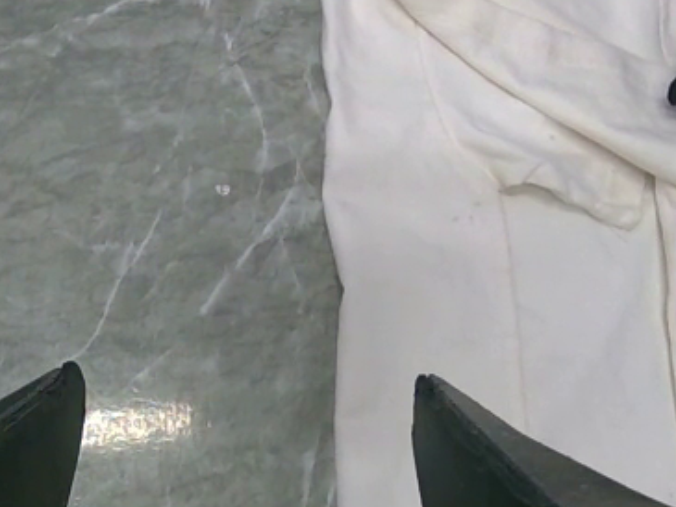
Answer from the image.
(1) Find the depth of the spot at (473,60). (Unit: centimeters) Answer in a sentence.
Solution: Its depth is about 41.7 cm.
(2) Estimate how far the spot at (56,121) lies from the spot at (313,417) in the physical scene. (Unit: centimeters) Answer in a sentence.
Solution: I'd say 20.1 cm.
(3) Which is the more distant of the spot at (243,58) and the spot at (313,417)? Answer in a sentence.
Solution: It would be the spot at (243,58).
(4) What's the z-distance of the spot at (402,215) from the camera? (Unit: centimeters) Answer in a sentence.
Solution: It's 38.3 cm away.
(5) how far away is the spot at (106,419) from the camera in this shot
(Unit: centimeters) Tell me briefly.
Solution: Looks like 32.6 cm.
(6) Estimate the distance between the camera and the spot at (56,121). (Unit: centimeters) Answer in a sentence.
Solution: The spot at (56,121) sits about 36.9 cm away.
